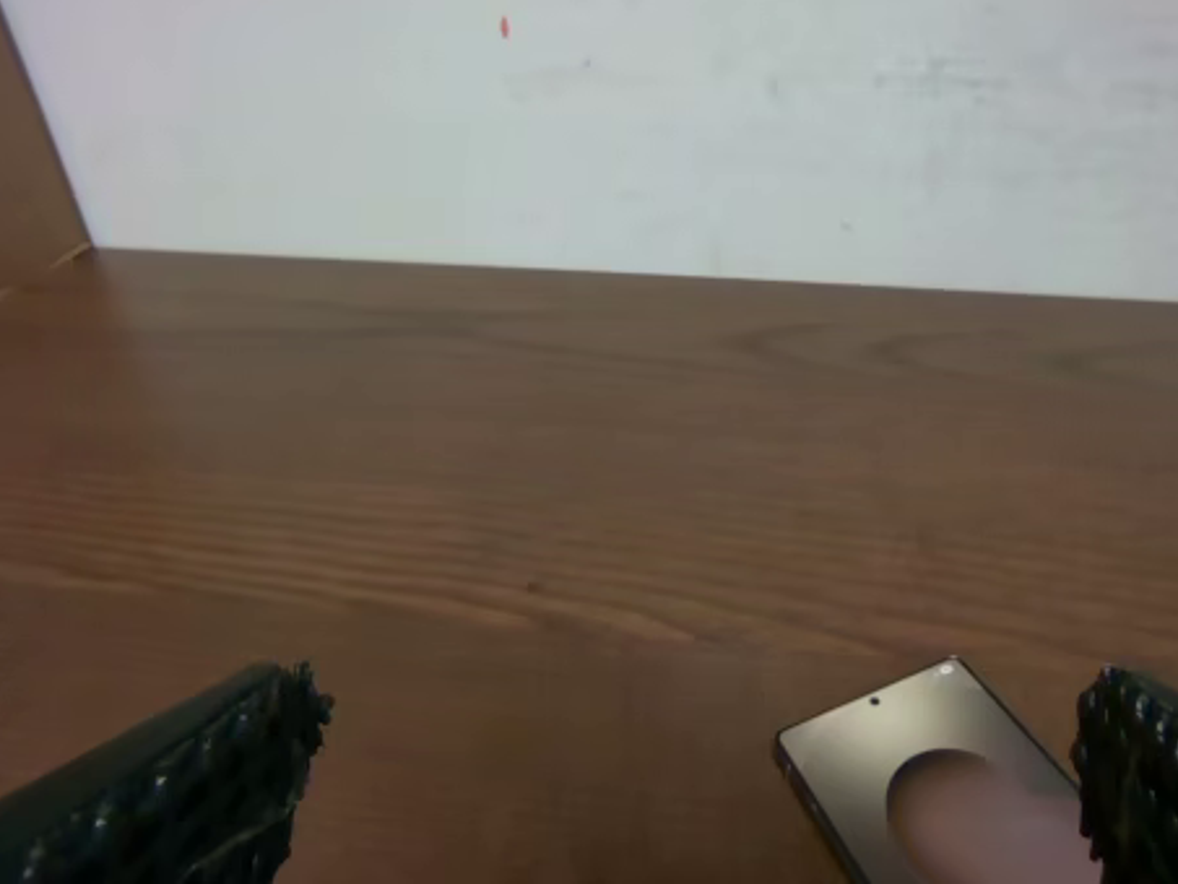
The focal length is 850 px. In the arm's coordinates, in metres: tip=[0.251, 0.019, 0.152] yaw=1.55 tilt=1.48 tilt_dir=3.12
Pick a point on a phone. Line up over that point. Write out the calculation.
Phone: at (934, 791)
Where the gripper would land: below the image
Offset right in the image ≈ 0.073 m
Offset up in the image ≈ 0.096 m
Image right, in the arm's axes = (cos(yaw), sin(yaw)) = (cos(1.55), sin(1.55)) = (0.021, 1.000)
Image up, in the arm's axes = (-sin(yaw), cos(yaw)) = (-1.000, 0.021)
Move = offset right × image right + offset up × image up = 0.073 × (0.021, 1.000) + 0.096 × (-1.000, 0.021) = (-0.094, 0.075) m
Target = tip + move = (0.251, 0.019) + (-0.094, 0.075) = (0.157, 0.094) m
Distance to move = √((-0.094)² + 0.075²) = 0.120 m
Lined up before the move (within 0.02 m)? 0.120 ≥ 0.02, so no
